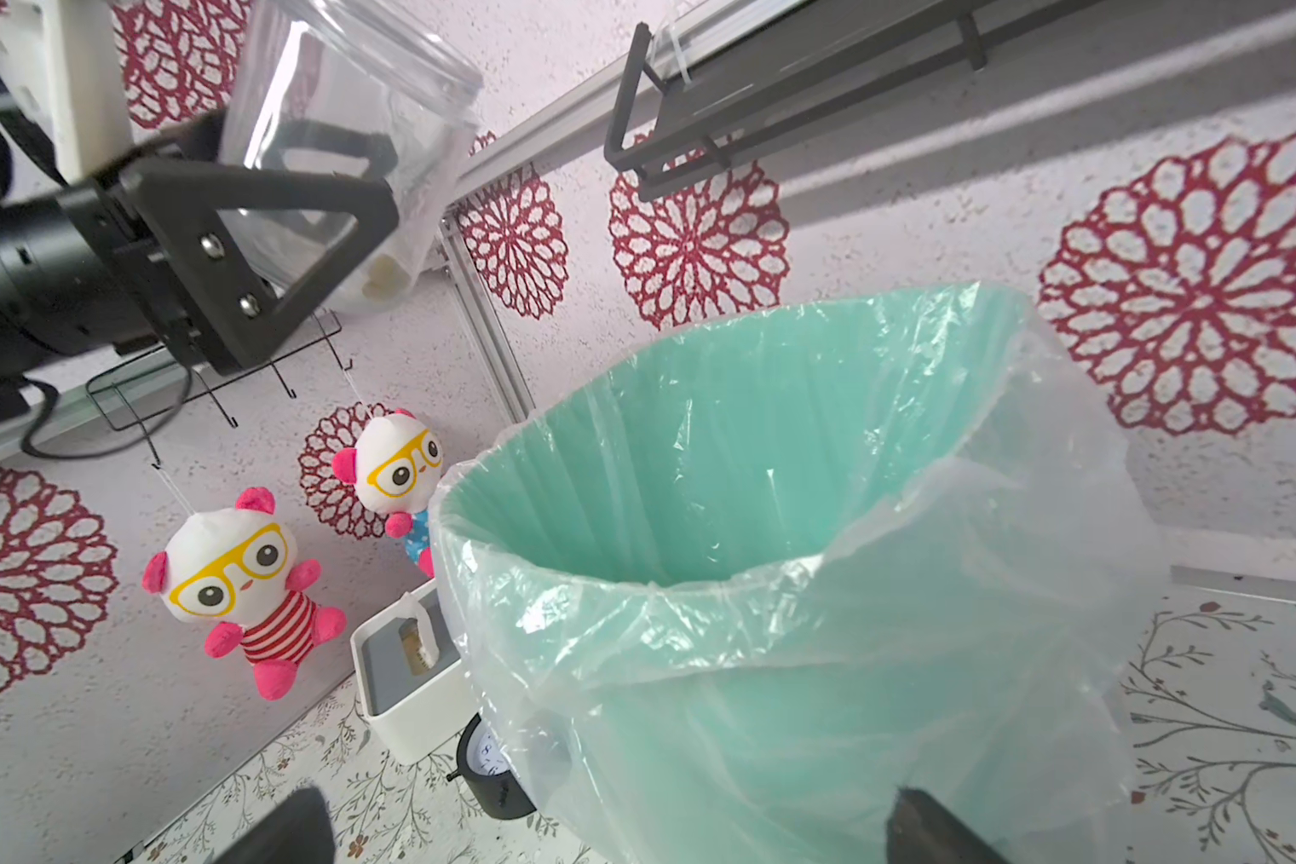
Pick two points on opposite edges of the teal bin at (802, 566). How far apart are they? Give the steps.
True size ≈ 21.9 cm
Opposite edges: (528, 792), (1144, 510)
Apparent size = √((1144 − 528)² + (792 − 510)²) = 677 px
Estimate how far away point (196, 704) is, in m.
0.661
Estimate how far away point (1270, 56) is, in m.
0.288
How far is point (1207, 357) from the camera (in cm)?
36.0
